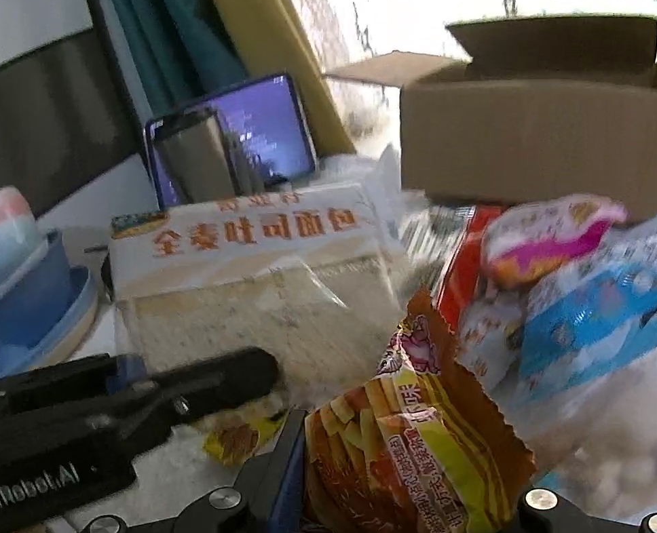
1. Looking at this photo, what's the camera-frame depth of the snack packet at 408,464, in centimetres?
Approximately 8.0 cm
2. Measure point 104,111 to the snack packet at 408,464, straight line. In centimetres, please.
Approximately 70.1 cm
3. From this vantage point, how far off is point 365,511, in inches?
Approximately 3.1 in
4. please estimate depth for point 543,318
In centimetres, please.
Approximately 19.4 cm
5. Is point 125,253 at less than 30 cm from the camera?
Yes
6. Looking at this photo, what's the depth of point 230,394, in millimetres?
Approximately 133 mm
